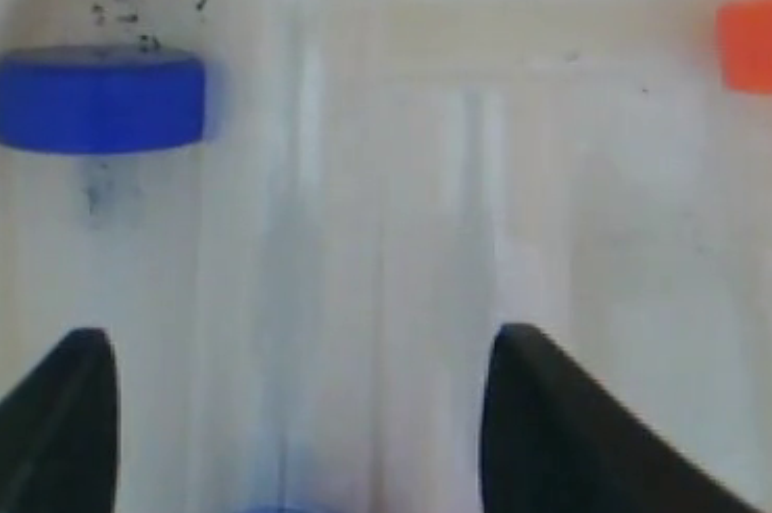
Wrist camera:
<question>Quick one: fingertip distance to the blue cap @ (x=84, y=99), in millimetres? Number only.</question>
<answer>57</answer>
